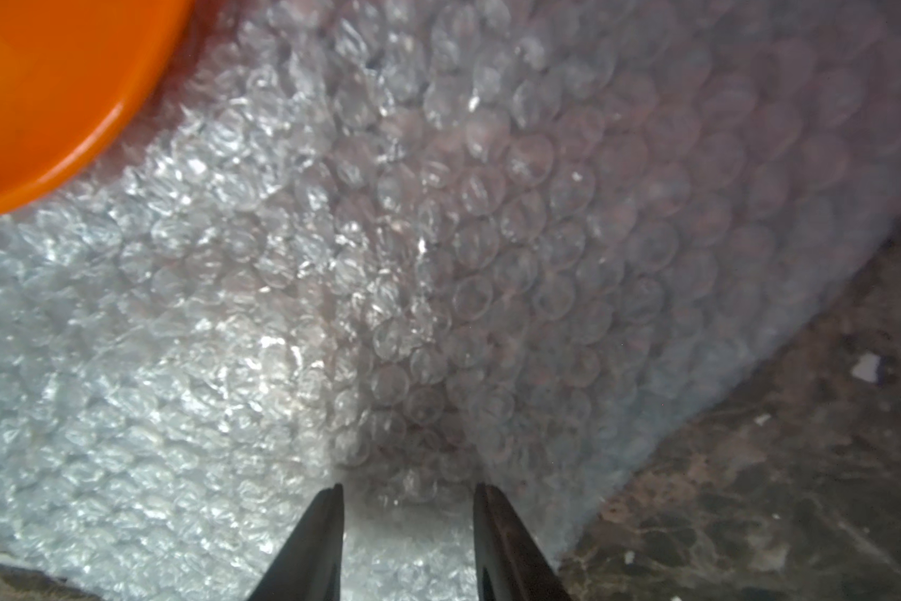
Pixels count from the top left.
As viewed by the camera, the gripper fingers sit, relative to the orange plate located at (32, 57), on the right.
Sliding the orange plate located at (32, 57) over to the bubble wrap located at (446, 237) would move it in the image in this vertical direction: down.
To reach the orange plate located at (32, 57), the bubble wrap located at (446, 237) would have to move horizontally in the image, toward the left.
